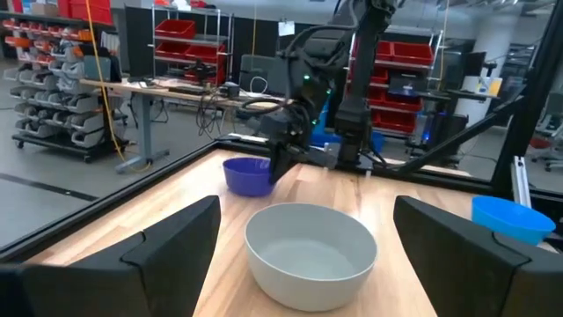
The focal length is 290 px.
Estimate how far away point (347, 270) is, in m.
0.370
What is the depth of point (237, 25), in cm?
425.5
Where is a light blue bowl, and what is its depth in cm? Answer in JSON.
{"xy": [529, 229], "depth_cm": 45.6}
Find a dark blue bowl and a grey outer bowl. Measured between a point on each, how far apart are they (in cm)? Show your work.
Dark blue bowl: pixel (243, 186), depth ≈ 54.2 cm
Grey outer bowl: pixel (311, 247), depth ≈ 40.2 cm
Difference in the image plane ≈ 13.8 cm
Depth difference = 54.2 - 40.2 = 14.0 cm
Distance = sqrt(difference in the image plane^2 + depth difference^2) = sqrt(13.8^2 + 14.0^2) = 19.7 cm
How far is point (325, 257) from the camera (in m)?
0.389
